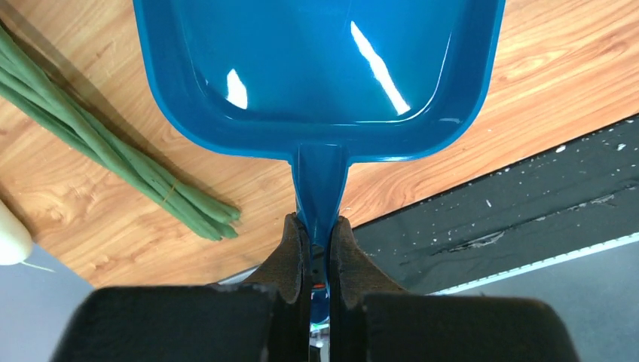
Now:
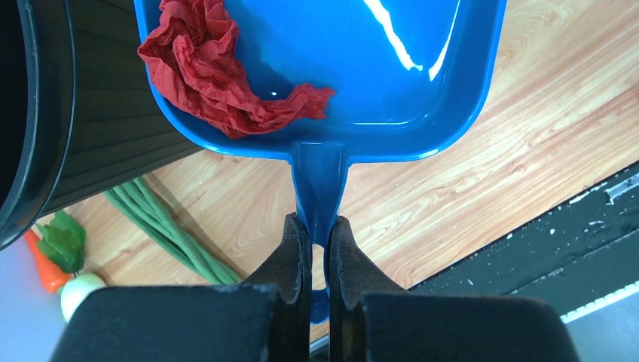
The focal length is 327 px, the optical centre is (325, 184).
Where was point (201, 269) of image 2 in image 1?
[114, 167]
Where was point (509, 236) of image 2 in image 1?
[560, 149]
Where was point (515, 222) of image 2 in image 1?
[575, 131]
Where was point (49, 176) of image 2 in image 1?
out of view
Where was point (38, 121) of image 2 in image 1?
out of view
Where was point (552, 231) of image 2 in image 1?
[621, 146]
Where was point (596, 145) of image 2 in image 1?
out of view
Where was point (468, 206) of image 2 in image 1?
[518, 101]
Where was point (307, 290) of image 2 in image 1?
on the gripper
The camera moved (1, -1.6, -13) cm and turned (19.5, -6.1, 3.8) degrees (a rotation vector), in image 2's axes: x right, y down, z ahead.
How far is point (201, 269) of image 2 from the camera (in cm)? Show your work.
In image 1: (114, 167)
Lens distortion: small
With the camera's turn undone = (114, 167) rotated by (-19.5, 6.1, -3.8) degrees = (155, 292)
Disparity in x = 155 − 201 = -46 px
Pixels from centre = 155 − 325 = -170 px
Depth = (focal length × move right − pixels from centre × move ahead) ÷ disparity = (327 × 1 − (-170) × (-13)) ÷ (-46) = (327 − 2210) ÷ (-46) = -1883 ÷ (-46) = 40.9 cm
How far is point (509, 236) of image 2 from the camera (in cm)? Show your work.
In image 1: (560, 149)
Lens distortion: small
With the camera's turn undone = (560, 149) rotated by (-19.5, 6.1, -3.8) degrees = (622, 245)
Disparity in x = 622 − 509 = 113 px
Pixels from centre = 622 − 325 = 297 px
Depth = (focal length × move right − pixels from centre × move ahead) ÷ disparity = (327 × 1 − 297 × (-13)) ÷ 113 = (327 − (-3861)) ÷ 113 = 4188 ÷ 113 = 37.1 cm
